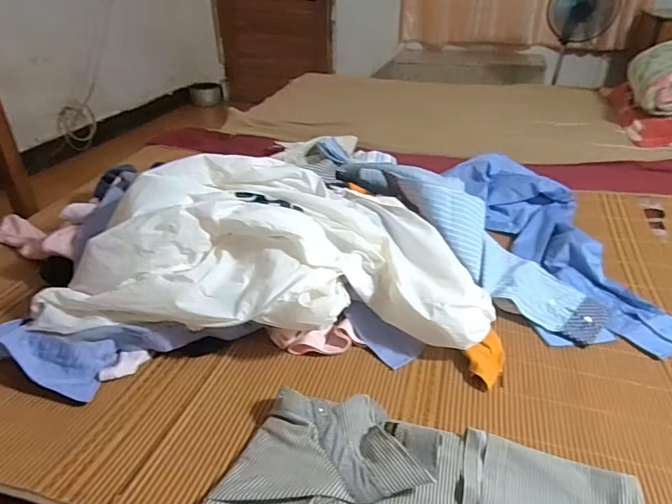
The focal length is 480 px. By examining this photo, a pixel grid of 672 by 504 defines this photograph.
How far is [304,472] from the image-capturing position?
51.1 cm

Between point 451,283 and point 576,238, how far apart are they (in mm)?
388

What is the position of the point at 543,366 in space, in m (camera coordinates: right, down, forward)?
(0.302, 0.167, 0.695)

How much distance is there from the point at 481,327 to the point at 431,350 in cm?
8.1

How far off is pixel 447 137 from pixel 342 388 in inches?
52.69

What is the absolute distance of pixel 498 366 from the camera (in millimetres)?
680

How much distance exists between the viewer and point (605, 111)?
1867mm

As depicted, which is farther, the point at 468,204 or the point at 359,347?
the point at 468,204

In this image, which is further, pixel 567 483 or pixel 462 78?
pixel 462 78

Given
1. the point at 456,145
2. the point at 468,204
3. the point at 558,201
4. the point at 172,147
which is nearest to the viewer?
the point at 468,204

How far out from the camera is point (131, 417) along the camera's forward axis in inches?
23.20

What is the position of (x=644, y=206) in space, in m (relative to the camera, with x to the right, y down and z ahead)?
(0.717, -0.106, 1.110)

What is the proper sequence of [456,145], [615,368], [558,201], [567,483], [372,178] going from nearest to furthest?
1. [567,483]
2. [615,368]
3. [372,178]
4. [558,201]
5. [456,145]

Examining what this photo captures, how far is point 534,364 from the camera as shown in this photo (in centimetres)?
69.7

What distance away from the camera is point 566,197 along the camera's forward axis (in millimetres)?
1071

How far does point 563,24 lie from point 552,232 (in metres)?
1.631

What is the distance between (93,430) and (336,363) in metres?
0.318

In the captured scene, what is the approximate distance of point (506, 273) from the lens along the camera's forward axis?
838 mm

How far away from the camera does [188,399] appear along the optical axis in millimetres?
618

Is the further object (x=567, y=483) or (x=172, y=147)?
(x=172, y=147)

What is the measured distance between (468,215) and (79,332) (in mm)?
642

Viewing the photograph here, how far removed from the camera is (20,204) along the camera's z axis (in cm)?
163.0

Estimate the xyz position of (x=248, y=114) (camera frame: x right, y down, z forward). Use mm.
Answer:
(-324, -509, 1762)
